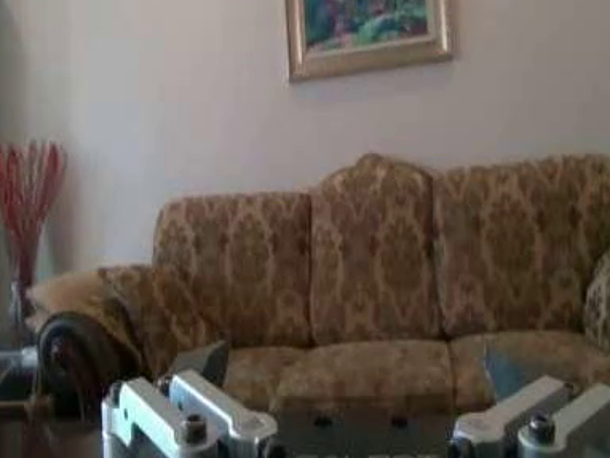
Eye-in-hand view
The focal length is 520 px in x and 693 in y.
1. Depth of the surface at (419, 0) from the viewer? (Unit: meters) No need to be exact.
About 2.44 meters.
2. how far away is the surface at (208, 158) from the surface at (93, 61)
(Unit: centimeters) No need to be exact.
About 79 centimeters.
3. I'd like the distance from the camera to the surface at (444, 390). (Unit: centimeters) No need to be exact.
About 153 centimeters.
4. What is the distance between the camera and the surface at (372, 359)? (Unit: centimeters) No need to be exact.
About 176 centimeters.
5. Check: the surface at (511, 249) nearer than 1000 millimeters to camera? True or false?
False.
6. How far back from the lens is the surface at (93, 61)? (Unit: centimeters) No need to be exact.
About 284 centimeters.
